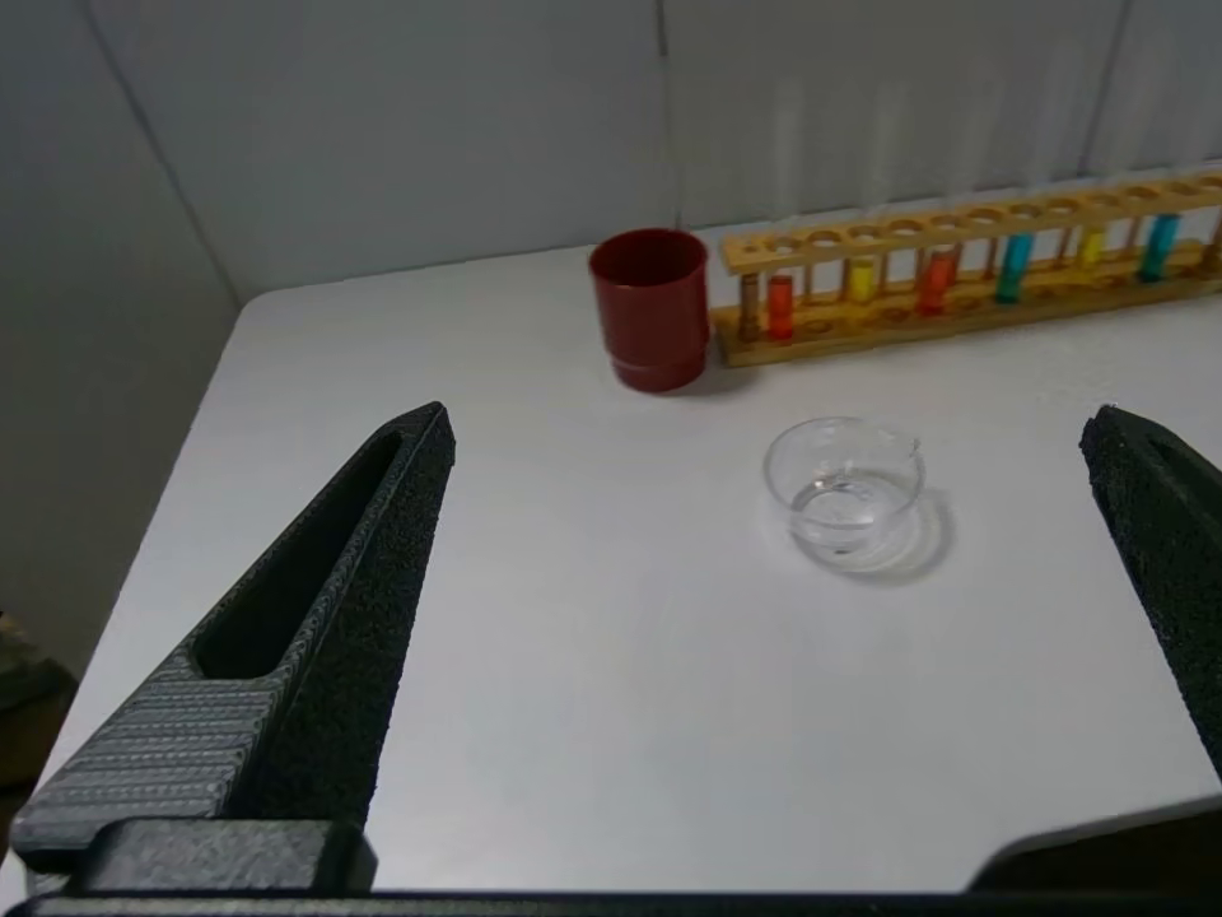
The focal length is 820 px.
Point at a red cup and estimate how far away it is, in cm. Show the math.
Pixel: (644, 265)
Opposite edges: (641, 230), (674, 388)
Span in the image = sqrt((674 - 641)**2 + (388 - 230)**2) = 161 px
Actual span ~ 11.3 cm
Distance from the camera = focal length * actual span / span in the image = 820 * 11.3 / 161 = 57.6 cm
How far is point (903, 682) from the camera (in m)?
0.40
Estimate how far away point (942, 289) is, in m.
0.59
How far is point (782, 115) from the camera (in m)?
0.70
